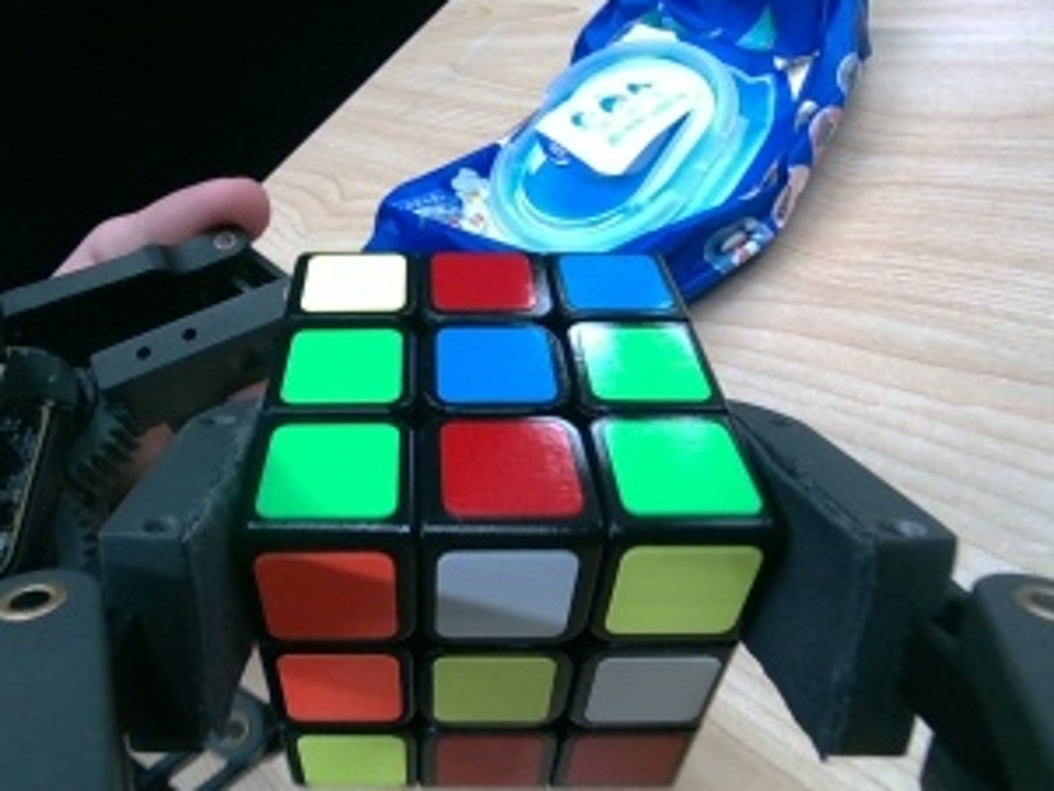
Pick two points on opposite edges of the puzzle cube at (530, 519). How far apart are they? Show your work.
True size ≈ 5.4 cm
Opposite edges: (243, 519), (772, 519)
Size in pixels = 772 − 243 = 529 px
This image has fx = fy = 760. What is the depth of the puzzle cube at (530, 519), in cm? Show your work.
Depth = focal length × true size ÷ size in pixels = 760 × 5.4 ÷ 529 = 7.8 cm
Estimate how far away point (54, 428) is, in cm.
14.5
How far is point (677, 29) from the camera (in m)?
0.306
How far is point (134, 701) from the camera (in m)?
0.070
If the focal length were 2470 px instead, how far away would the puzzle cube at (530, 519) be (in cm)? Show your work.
Depth = focal length × true size ÷ size in pixels = 2470 × 5.4 ÷ 529 = 25.2 cm
